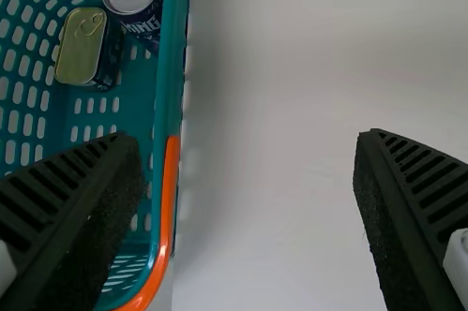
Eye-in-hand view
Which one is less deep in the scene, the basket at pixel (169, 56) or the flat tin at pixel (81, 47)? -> the basket
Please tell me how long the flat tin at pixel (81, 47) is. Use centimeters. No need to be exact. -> 10 cm
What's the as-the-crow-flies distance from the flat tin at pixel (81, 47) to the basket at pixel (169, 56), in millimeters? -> 249 mm
